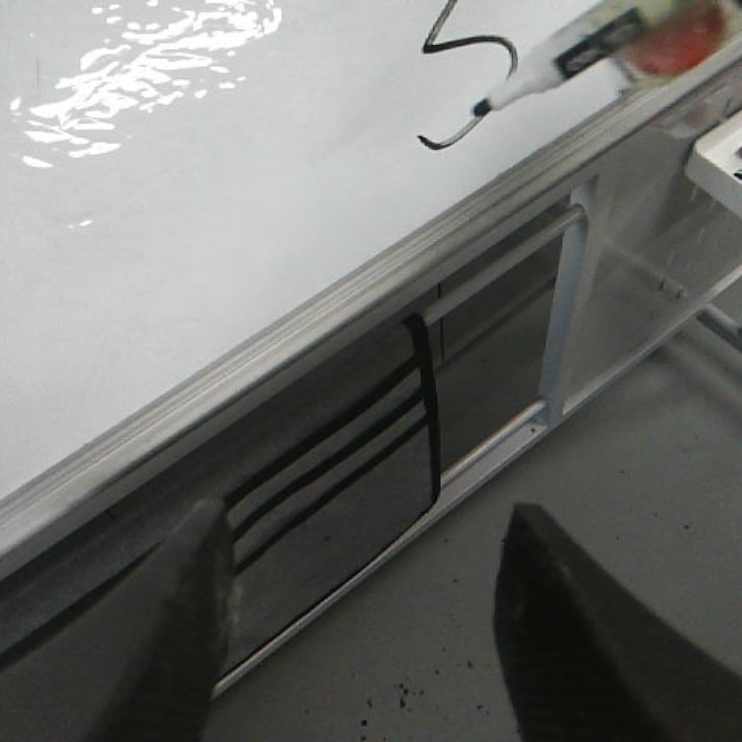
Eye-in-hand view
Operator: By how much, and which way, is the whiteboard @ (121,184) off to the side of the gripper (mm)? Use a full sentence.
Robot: The lateral shift required before the jaws line up with the whiteboard @ (121,184) is 90 millimeters left.
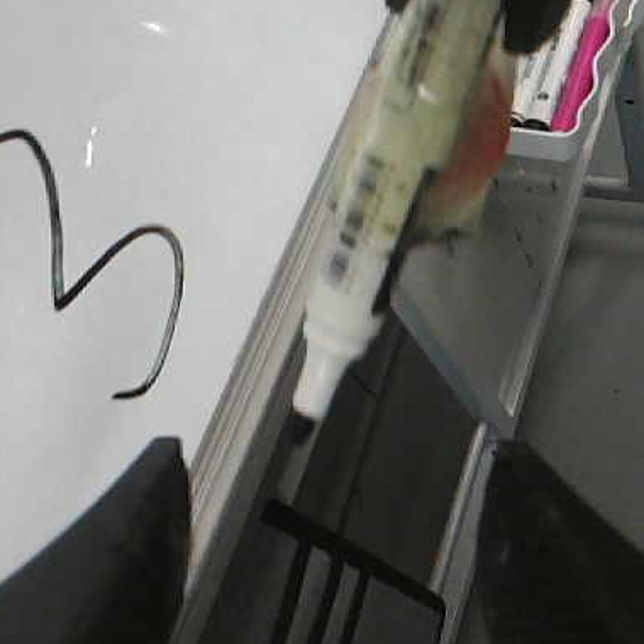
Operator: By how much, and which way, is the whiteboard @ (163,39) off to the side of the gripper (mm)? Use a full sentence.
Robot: The lateral shift required before the jaws line up with the whiteboard @ (163,39) is 63 millimeters left.
